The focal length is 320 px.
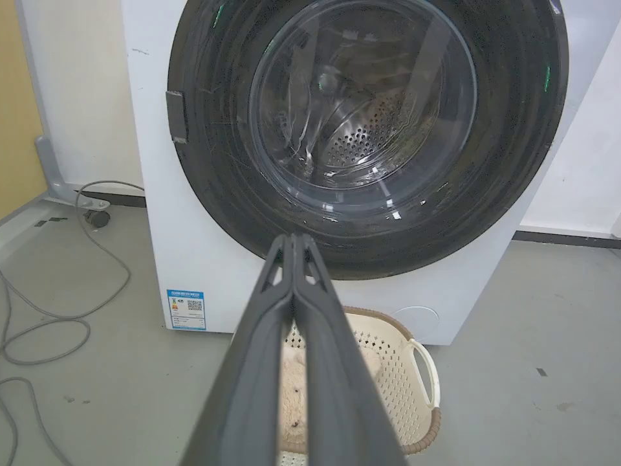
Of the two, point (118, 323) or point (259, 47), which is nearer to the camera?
point (259, 47)

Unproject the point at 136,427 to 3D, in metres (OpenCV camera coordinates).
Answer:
(-0.293, 0.327, 0.520)

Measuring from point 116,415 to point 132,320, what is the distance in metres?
0.22

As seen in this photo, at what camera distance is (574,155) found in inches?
39.67

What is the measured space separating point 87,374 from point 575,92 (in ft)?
3.01

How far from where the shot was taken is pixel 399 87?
0.44 m

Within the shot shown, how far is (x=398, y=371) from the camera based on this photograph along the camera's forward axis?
1.835 feet

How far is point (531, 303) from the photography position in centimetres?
89.7

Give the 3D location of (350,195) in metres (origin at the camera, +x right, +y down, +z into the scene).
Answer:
(0.066, -0.062, 0.532)

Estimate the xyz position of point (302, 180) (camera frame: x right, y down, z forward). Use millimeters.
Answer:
(-14, -85, 512)

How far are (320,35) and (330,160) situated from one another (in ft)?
0.58

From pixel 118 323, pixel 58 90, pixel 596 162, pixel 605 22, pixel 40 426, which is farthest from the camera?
pixel 596 162

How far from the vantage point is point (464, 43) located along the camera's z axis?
1.219 feet

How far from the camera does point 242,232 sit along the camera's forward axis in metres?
0.48

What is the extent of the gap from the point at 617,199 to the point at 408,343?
1.12 metres

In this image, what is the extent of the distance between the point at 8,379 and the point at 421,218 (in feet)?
2.58

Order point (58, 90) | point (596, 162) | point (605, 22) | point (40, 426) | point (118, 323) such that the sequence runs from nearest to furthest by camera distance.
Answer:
point (605, 22) → point (40, 426) → point (118, 323) → point (58, 90) → point (596, 162)

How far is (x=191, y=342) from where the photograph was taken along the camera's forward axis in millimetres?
671

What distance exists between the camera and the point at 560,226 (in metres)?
1.16

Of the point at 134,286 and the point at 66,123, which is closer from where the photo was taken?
the point at 134,286

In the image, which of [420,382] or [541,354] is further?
[541,354]

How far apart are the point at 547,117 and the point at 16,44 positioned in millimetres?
1181

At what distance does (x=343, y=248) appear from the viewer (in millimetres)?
511
